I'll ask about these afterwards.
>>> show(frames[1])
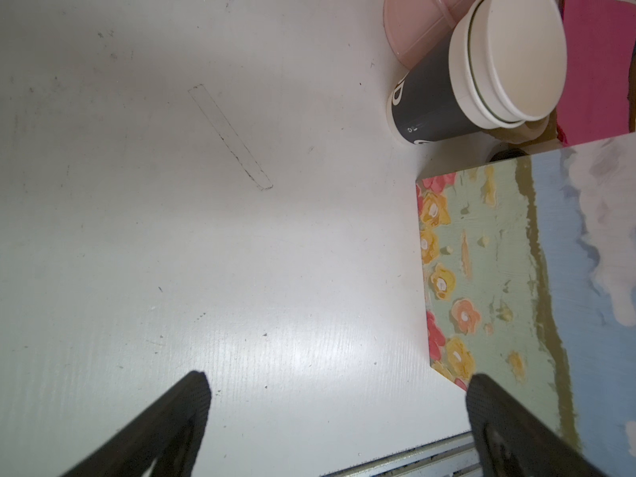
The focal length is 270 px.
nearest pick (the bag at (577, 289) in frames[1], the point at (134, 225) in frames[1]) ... The bag at (577, 289) in frames[1].
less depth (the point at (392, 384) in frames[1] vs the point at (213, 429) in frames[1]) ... The point at (213, 429) in frames[1].
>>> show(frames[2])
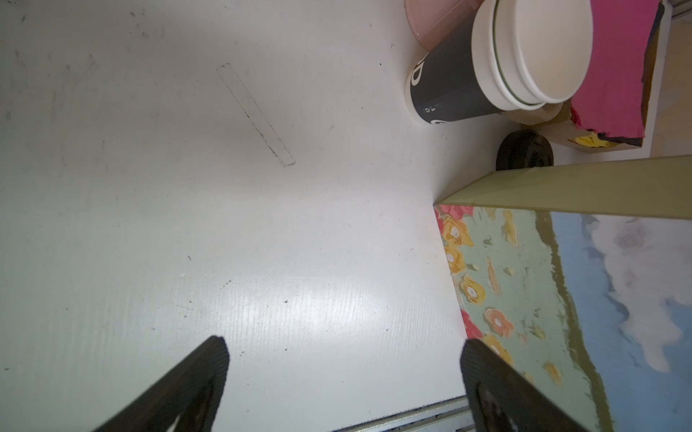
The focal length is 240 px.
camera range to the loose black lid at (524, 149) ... 0.312 m.
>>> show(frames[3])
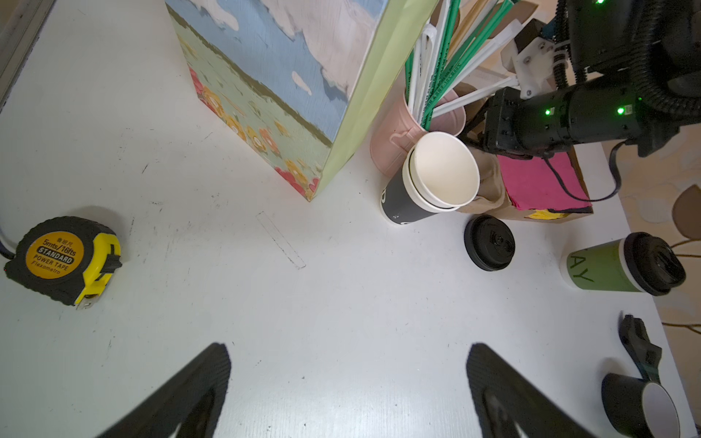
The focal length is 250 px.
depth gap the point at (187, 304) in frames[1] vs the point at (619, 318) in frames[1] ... 0.079 m.
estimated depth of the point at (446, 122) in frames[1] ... 0.213 m.
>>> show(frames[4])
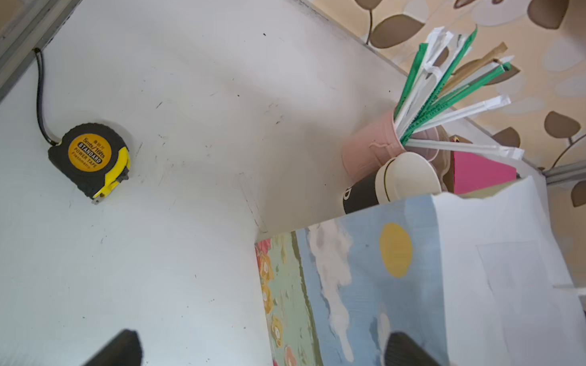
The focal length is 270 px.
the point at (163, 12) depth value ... 0.405 m.
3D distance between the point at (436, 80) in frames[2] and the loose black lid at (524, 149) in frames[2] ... 0.181 m.
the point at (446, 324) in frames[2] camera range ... 0.316 m.
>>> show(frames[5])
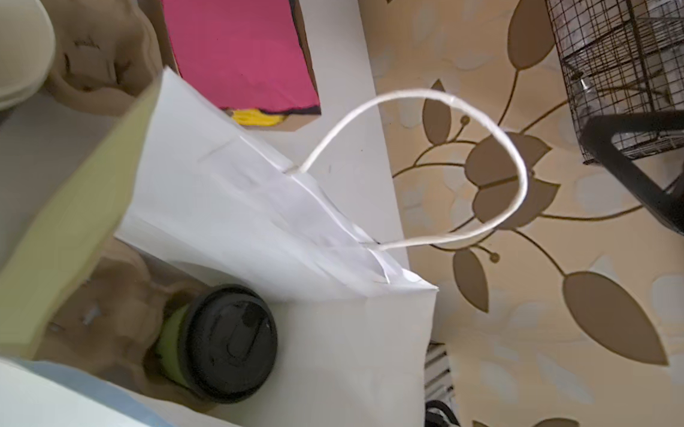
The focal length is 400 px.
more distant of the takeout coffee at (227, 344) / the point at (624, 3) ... The point at (624, 3).
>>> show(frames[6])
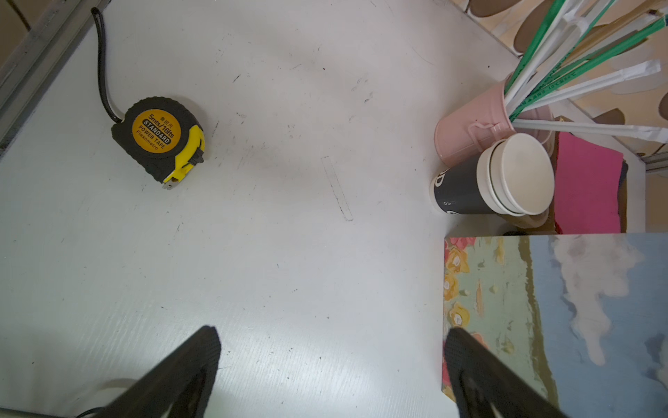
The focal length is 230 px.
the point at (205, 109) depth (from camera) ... 0.279 m.
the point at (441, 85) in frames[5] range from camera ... 0.767 m.
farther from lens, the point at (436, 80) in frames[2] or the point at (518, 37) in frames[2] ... The point at (436, 80) in frames[2].
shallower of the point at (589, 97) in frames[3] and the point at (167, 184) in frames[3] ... The point at (589, 97) in frames[3].
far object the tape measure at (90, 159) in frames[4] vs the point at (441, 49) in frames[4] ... The point at (441, 49) in frames[4].
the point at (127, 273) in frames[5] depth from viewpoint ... 0.344 m.
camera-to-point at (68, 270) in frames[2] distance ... 0.168 m.
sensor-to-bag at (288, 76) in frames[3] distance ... 0.196 m.
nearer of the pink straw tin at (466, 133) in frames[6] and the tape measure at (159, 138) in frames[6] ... The tape measure.
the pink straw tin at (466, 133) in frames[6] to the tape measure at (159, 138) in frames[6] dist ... 0.376 m.
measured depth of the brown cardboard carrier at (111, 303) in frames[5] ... 0.333 m.
